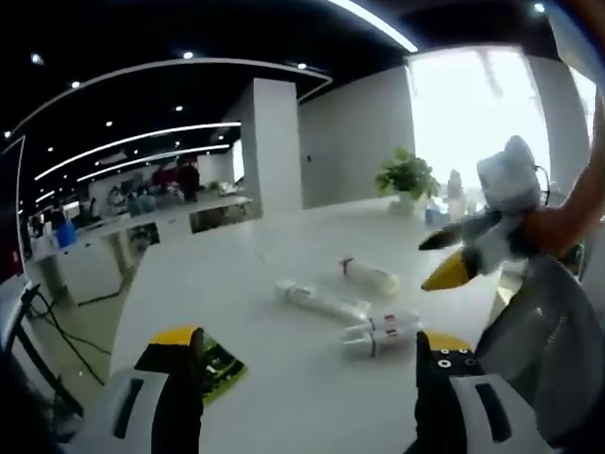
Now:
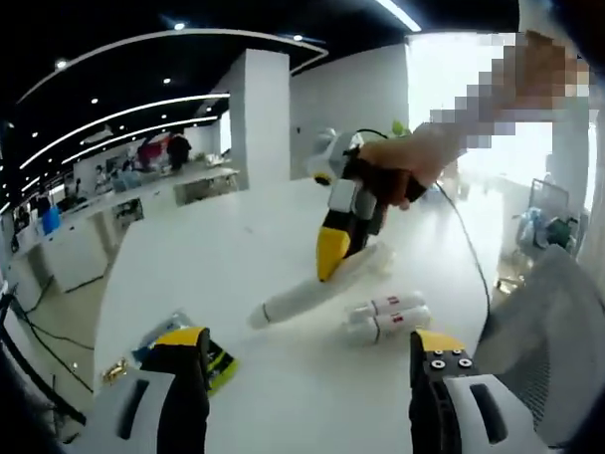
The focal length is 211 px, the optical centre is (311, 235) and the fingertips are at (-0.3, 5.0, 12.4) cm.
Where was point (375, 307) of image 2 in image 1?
[372, 323]
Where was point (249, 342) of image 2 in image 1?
[257, 354]
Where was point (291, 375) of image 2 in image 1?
[293, 382]
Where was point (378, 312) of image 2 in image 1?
[375, 328]
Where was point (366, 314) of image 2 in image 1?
[364, 330]
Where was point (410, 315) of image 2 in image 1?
[404, 330]
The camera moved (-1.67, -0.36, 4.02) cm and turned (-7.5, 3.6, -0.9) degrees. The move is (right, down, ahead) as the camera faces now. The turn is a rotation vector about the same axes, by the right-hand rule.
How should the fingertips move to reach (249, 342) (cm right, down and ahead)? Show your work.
Match in image 1: (257, 354)
Lens distortion: too large to triangulate
Depth by eye ≈ 24.3 cm
Right of the camera ≈ -8.2 cm
Down from the camera ≈ 14.1 cm
From the fingertips = (right, down, depth) − fingertips = (-8.2, 14.1, 24.3) − (-0.3, 5.0, 12.4) = (-7.9, 9.1, 11.9) cm
Between the fingers? no
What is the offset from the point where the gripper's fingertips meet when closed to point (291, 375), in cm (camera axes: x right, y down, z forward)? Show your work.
Match in image 1: (293, 382)
Lens distortion: too large to triangulate
Depth by eye ≈ 20.0 cm
Right of the camera ≈ -2.3 cm
Down from the camera ≈ 15.8 cm
From the fingertips = (right, down, depth) − fingertips = (-2.3, 15.8, 20.0) − (-0.3, 5.0, 12.4) = (-2.0, 10.8, 7.6) cm
Between the fingers? no
